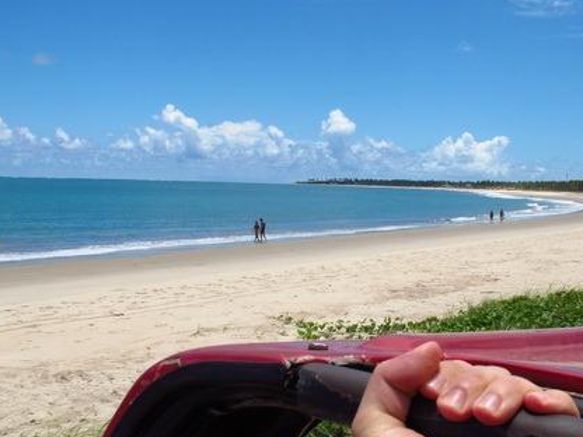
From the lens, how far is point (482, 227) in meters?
47.2

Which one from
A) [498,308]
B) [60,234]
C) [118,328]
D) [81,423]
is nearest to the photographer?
[81,423]

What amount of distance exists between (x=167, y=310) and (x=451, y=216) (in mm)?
59709

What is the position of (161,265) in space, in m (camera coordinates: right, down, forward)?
(-4.10, 1.51, 23.97)

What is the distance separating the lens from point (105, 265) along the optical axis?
2435cm

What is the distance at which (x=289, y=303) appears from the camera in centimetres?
1340

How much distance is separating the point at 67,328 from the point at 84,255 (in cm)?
1775

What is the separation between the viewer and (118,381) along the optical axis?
7.96 meters

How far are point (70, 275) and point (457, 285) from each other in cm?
1132

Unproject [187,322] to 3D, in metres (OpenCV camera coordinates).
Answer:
(-1.62, 1.63, 11.67)

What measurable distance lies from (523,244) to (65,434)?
2610 centimetres

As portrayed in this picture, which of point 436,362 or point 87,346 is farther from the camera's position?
point 87,346

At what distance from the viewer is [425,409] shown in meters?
1.12

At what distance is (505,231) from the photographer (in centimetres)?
4184

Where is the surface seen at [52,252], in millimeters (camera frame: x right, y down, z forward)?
(-9541, 1399, 30552)

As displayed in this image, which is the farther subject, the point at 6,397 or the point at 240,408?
the point at 6,397

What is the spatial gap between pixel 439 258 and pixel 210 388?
21.9m

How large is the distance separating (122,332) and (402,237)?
28005mm

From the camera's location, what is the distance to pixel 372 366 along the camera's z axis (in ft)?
4.53

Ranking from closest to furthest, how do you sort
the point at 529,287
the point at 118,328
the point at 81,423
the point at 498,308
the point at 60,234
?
the point at 81,423 < the point at 498,308 < the point at 118,328 < the point at 529,287 < the point at 60,234

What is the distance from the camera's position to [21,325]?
12102mm

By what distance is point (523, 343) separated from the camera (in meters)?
2.03
